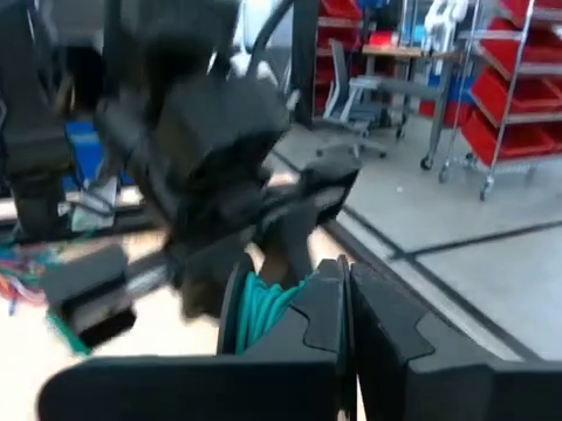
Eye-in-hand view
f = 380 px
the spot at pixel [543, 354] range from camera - 1.31 meters
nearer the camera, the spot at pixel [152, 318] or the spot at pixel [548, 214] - the spot at pixel [152, 318]
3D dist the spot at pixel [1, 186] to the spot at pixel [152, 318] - 0.26 meters
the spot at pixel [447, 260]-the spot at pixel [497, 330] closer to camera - the spot at pixel [497, 330]
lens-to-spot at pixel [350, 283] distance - 0.09 meters
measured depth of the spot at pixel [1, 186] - 0.47 meters
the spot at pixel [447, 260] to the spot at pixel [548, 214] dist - 1.12 meters
